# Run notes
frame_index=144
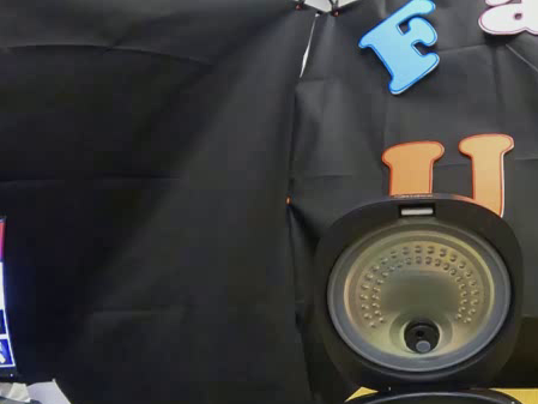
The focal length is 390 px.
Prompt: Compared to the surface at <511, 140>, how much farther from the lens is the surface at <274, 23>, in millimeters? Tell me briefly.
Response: 449 mm more distance.

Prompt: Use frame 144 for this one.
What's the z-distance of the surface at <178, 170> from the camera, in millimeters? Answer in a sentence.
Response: The surface at <178, 170> sits about 940 mm away.

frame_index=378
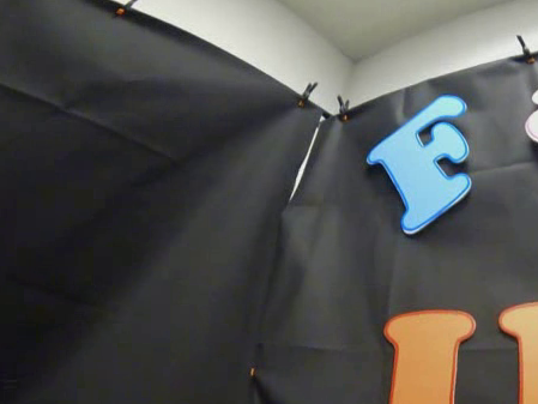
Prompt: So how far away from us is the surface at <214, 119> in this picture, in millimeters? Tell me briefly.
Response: Looks like 907 mm.

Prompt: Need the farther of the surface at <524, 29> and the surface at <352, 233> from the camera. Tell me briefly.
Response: The surface at <524, 29>.

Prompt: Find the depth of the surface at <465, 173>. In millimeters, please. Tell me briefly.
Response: Looks like 662 mm.

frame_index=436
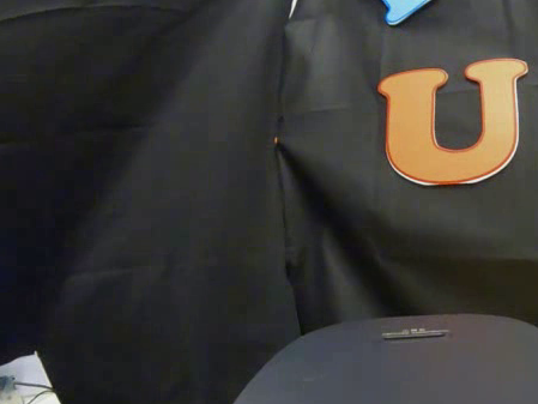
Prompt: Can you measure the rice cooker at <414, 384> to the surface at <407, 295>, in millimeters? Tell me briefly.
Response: About 589 mm, straight-line.

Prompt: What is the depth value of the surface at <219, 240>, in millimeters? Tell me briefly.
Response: About 873 mm.

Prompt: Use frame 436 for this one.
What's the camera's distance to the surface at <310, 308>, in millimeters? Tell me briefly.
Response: Maybe 881 mm.

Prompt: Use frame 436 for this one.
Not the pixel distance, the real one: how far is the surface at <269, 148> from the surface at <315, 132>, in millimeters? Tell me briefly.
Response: 126 mm or so.

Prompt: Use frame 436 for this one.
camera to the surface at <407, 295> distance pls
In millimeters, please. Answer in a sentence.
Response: It's roughly 717 mm from the lens.

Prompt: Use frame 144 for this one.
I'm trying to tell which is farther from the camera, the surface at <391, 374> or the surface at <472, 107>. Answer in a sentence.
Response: The surface at <472, 107> is deeper.

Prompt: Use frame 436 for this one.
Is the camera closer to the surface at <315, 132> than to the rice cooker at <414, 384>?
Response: No

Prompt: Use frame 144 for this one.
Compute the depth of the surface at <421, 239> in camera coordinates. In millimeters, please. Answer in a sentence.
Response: It's roughly 337 mm from the lens.

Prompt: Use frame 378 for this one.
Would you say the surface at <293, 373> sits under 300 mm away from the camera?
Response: No

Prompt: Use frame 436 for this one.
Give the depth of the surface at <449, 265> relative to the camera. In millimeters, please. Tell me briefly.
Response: 639 mm or so.

